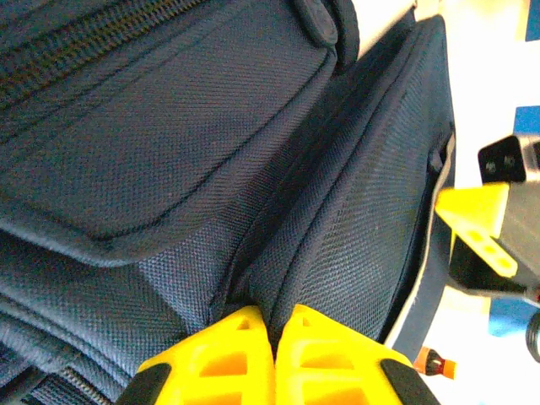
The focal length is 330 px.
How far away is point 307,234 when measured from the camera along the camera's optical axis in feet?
0.306

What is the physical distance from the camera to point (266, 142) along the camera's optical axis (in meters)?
0.099

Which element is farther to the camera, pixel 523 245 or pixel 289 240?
pixel 523 245

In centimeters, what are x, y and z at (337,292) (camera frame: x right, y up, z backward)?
(2.4, -3.2, -11.6)

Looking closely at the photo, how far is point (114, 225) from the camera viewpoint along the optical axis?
70 mm

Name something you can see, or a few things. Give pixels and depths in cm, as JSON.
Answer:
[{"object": "navy fabric", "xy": [337, 219], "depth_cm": 10.9}]

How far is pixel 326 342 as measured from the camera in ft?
0.232

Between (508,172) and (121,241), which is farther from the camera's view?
(508,172)

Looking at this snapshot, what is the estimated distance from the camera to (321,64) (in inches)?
4.76

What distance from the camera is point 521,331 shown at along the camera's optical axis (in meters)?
0.583

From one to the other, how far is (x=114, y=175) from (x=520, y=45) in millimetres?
739

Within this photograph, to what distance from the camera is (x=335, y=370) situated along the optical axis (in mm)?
60

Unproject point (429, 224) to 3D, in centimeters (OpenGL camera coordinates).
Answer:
(9.4, -1.4, -19.6)

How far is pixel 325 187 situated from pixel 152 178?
0.168ft

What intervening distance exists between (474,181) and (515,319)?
0.841 feet

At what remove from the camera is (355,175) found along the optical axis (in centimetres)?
11.2

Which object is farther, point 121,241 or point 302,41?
point 302,41

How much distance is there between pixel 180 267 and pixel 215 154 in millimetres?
31
